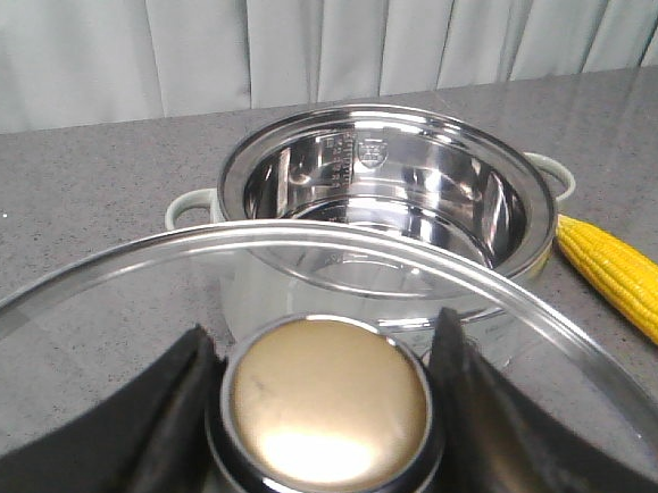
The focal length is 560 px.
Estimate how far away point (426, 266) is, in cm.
20.2
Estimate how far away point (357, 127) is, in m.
0.481
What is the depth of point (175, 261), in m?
0.201
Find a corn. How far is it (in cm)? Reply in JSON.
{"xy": [631, 281], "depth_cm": 46.7}
